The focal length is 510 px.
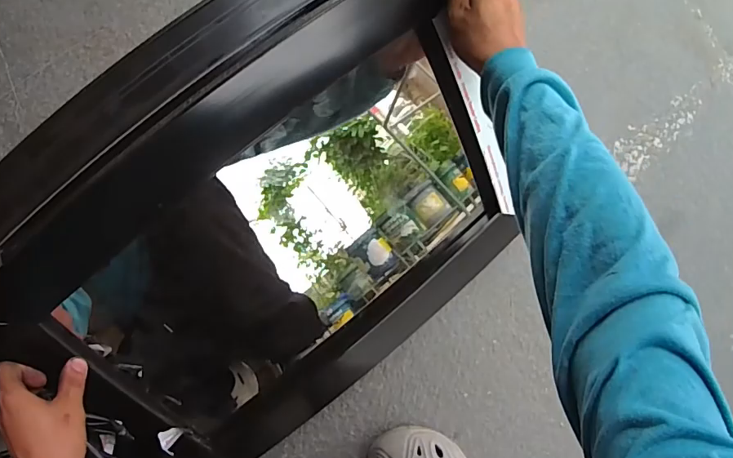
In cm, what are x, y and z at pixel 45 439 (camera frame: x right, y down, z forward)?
(-23.9, 16.4, 30.2)

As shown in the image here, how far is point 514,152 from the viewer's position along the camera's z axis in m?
0.364

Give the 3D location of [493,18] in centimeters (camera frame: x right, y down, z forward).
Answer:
(11.1, -17.6, 39.0)

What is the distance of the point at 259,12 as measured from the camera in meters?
0.289

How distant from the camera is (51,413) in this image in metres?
0.316

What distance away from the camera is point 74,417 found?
0.331 m

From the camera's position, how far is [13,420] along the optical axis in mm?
300

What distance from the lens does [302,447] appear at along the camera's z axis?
0.602 m

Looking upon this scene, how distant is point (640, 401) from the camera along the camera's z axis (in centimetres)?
21.1

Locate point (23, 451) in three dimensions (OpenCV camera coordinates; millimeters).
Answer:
(-256, 174, 292)

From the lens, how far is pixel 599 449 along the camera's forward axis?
224 mm

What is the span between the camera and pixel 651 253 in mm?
263
